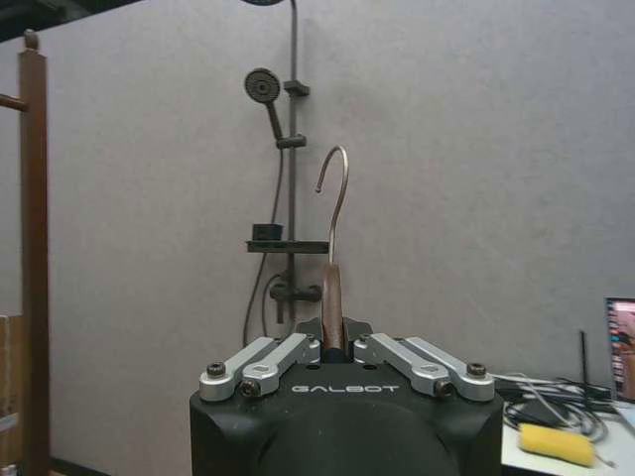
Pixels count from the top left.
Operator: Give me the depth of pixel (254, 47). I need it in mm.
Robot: 1467 mm
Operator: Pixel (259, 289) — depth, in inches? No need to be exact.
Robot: 57 in
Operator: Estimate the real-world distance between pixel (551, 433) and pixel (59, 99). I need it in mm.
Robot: 2319 mm
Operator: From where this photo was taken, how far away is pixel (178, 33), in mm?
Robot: 1609 mm
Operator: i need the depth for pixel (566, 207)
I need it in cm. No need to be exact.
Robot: 108 cm
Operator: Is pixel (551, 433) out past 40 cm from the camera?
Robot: Yep
